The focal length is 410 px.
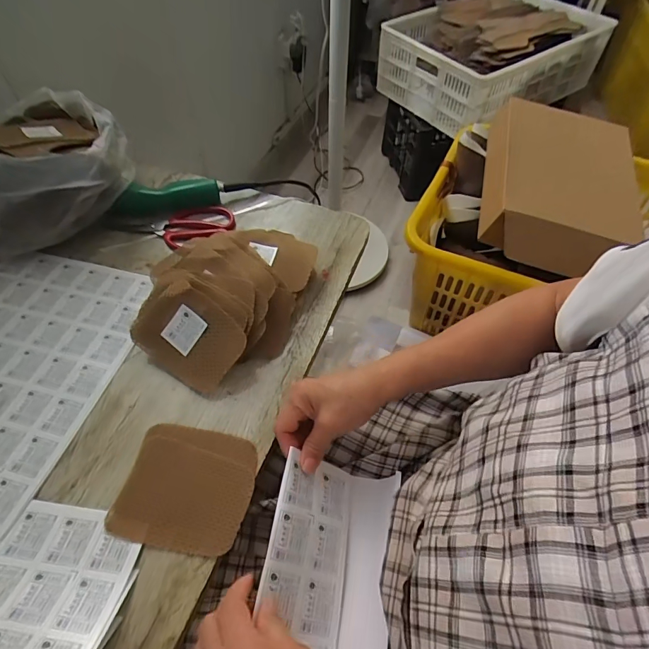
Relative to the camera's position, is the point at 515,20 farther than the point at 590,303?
Yes

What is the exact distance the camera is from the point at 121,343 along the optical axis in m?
0.513

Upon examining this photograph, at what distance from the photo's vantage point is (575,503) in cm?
18.7

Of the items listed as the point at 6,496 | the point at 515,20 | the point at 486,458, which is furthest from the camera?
the point at 515,20

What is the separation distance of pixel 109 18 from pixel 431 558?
172.8 cm

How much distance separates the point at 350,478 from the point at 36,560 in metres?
0.295

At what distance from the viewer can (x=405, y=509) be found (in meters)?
0.359

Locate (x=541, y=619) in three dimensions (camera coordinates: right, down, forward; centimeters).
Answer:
(8.9, 12.1, 16.9)

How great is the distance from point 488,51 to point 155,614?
1.484m

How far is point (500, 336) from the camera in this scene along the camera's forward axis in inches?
15.72

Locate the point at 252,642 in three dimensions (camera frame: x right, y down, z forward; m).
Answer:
(-0.047, 0.208, 0.270)

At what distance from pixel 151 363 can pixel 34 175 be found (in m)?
0.275

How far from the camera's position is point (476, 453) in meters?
0.269

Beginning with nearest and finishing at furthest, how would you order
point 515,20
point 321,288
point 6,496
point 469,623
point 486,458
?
point 469,623 < point 486,458 < point 6,496 < point 321,288 < point 515,20

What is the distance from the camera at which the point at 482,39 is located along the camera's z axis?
121.3cm

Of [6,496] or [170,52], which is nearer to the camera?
[6,496]

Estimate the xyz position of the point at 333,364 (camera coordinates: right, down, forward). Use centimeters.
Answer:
(2.3, 10.5, 108.6)

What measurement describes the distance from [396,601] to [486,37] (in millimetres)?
1452

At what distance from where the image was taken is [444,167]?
97.7 cm

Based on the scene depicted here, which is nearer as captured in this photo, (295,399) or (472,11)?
(295,399)

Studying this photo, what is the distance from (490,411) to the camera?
0.952 feet

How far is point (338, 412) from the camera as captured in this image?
1.249 feet

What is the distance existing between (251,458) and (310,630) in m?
0.154
